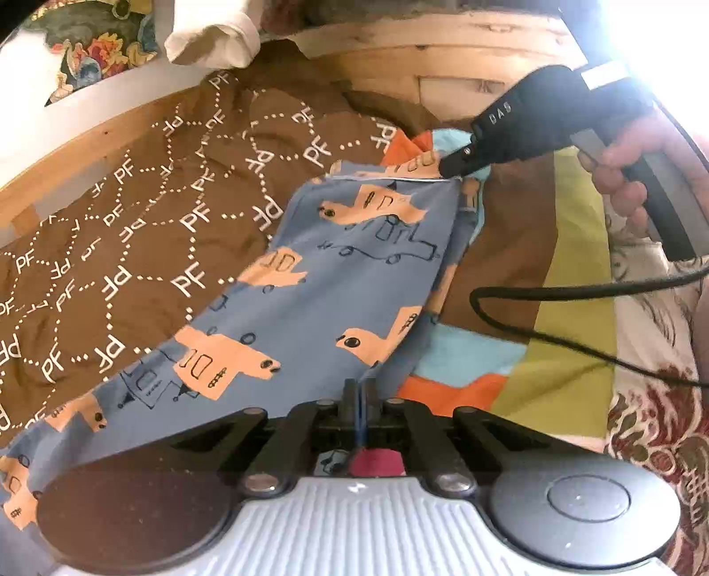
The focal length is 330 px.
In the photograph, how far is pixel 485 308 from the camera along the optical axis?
20.7 cm

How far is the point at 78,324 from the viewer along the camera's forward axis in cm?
20.2

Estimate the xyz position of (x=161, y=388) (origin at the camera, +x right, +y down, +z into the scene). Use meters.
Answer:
(-0.131, 0.055, 0.185)

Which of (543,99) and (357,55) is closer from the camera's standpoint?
(543,99)

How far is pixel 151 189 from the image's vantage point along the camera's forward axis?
342 mm

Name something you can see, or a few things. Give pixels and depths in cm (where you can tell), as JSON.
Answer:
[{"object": "white cloth", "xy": [212, 40]}, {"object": "multicoloured blanket", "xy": [576, 275], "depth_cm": 20.0}, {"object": "black cable", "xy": [553, 336]}, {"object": "brown quilt", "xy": [132, 212], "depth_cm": 30.3}]

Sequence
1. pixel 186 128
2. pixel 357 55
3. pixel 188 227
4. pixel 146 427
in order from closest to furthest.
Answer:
pixel 146 427, pixel 188 227, pixel 186 128, pixel 357 55

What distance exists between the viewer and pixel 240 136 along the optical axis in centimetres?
33.2

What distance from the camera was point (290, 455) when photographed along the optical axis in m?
0.069

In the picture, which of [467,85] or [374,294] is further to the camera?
[467,85]

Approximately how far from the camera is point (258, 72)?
0.391 meters

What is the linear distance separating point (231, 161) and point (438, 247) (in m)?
0.244

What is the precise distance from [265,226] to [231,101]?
0.266 m

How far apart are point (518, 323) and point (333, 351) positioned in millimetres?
120

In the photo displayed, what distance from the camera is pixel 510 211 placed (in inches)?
9.70

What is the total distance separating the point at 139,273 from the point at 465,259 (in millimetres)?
266

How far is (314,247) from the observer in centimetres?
26.1

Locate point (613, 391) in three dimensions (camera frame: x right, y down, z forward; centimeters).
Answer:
(16.3, 5.4, 15.7)
